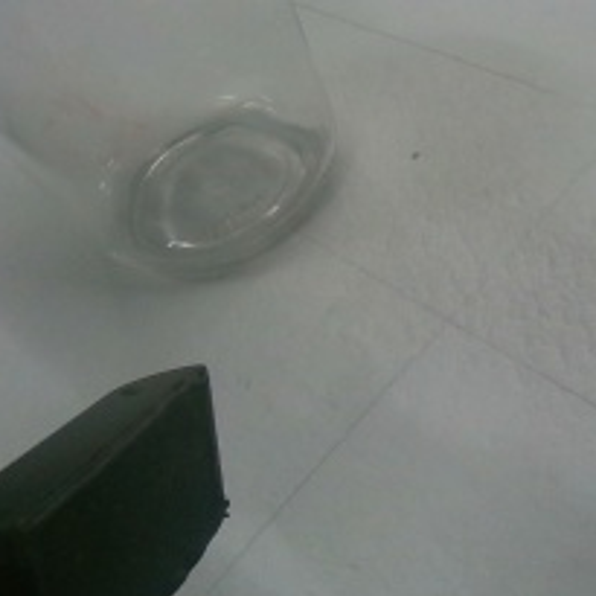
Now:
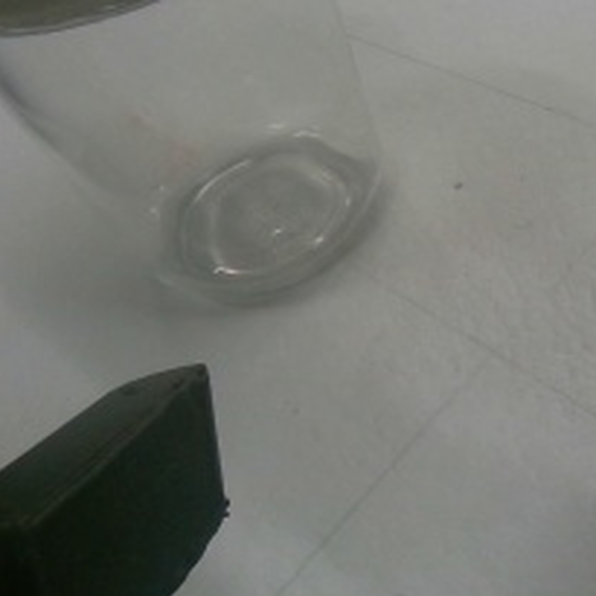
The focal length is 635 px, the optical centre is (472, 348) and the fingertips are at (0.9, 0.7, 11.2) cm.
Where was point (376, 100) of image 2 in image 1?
[329, 70]
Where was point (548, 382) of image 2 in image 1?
[502, 348]
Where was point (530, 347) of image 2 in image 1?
[486, 314]
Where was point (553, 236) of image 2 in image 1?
[511, 203]
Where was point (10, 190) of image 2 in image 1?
out of view
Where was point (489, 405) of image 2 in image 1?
[444, 373]
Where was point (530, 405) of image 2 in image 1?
[485, 372]
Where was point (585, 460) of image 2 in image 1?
[540, 425]
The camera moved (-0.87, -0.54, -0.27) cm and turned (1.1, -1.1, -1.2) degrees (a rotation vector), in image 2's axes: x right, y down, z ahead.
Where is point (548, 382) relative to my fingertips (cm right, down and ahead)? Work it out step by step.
Same point in image 1: (502, 348)
Lens distortion: small
With the camera's turn undone = (502, 348) rotated by (-1.1, 1.1, 1.2) degrees = (514, 361)
Parallax in x = 514 - 548 = -34 px
Pixels from centre = 514 - 472 = 42 px
Depth = (focal length × move right - pixels from centre × move ahead) / parallax = (635 × (-0.87) - 42 × (-0.27)) / (-34) = (-552.45 - (-11.34)) / (-34) = -541.11 / (-34) = 15.9 cm
Right of the camera = (x - centre x) × depth / focal length = (548 - 472) × 15.9 / 635 = 1.9 cm
Down from the camera = (y - centre y) × depth / focal length = (382 - 348) × 15.9 / 635 = 0.9 cm
From the fingertips = (right, down, depth) - fingertips = (1.9, 0.9, 15.9) - (0.9, 0.7, 11.2) = (1.0, 0.2, 4.7) cm
Is that point where the fingertips would close? no
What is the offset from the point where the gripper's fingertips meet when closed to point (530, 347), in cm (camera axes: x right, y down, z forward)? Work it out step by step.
Same point in image 1: (486, 314)
Lens distortion: small
With the camera's turn undone = (486, 314) rotated by (-1.1, 1.1, 1.2) degrees = (499, 327)
Parallax in x = 499 - 530 = -31 px
Pixels from centre = 499 - 472 = 27 px
Depth = (focal length × move right - pixels from centre × move ahead) / parallax = (635 × (-0.87) - 27 × (-0.27)) / (-31) = (-552.45 - (-7.29)) / (-31) = -545.16 / (-31) = 17.6 cm
Right of the camera = (x - centre x) × depth / focal length = (530 - 472) × 17.6 / 635 = 1.6 cm
Down from the camera = (y - centre y) × depth / focal length = (347 - 348) × 17.6 / 635 = 0.0 cm
From the fingertips = (right, down, depth) - fingertips = (1.6, 0.0, 17.6) - (0.9, 0.7, 11.2) = (0.7, -0.7, 6.4) cm
Is that point where the fingertips would close? no
